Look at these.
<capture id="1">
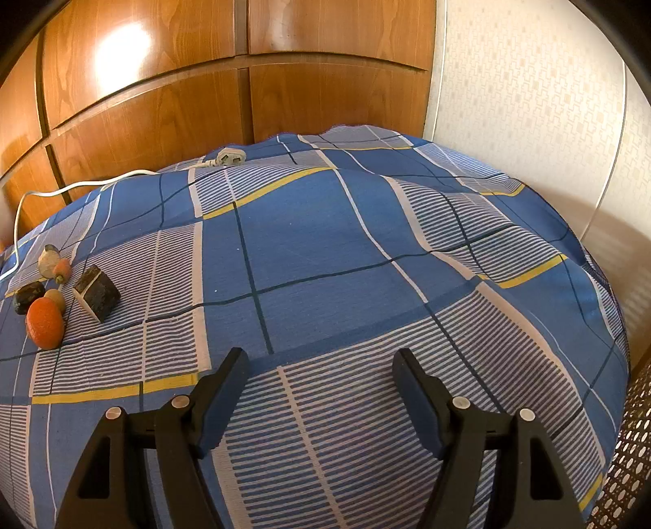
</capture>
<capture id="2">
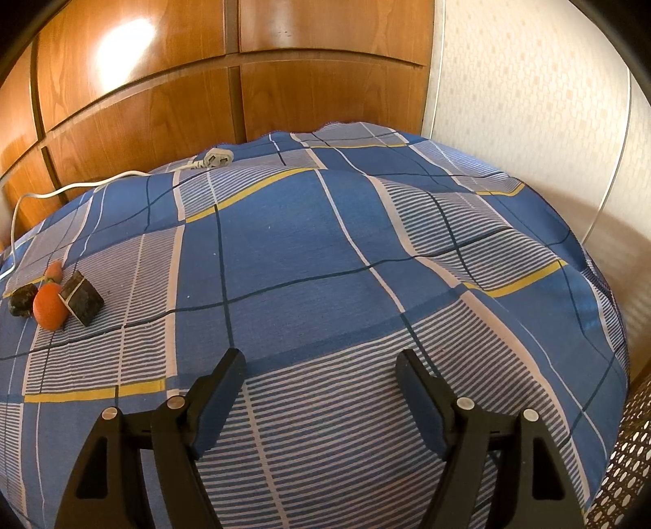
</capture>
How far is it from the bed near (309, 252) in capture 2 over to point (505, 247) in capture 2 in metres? Best guess: 0.156 metres.
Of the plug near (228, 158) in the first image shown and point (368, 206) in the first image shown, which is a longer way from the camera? The plug near (228, 158) in the first image shown is further.
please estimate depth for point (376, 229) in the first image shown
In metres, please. The camera is 0.196 metres from point (376, 229) in the first image shown.
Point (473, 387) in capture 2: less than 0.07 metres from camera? no
